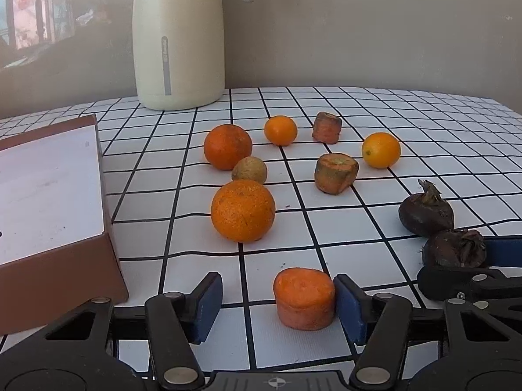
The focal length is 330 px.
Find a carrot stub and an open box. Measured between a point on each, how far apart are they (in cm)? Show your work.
Carrot stub: at (305, 297), depth ≈ 14.1 cm
Open box: at (14, 206), depth ≈ 22.3 cm
Difference across the image ≈ 24.8 cm
Depth difference = 22.3 - 14.1 = 8.2 cm
Distance = √(difference across the image² + depth difference²) = √(24.8² + 8.2²) = 26.1 cm
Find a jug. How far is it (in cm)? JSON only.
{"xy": [179, 18], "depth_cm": 35.9}
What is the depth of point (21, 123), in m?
0.422
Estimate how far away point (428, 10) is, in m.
0.506
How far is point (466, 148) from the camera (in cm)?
35.2
